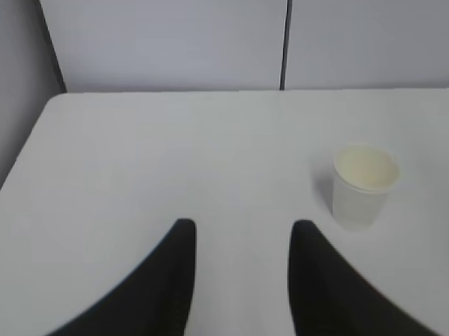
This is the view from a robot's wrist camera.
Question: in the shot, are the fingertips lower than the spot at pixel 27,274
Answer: no

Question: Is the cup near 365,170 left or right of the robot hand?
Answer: right

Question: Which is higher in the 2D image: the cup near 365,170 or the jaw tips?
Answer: the cup near 365,170

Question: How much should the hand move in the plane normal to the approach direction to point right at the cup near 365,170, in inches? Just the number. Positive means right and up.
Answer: (5.2, -4.6)

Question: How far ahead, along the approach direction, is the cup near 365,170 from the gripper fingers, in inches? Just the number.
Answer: 11.2

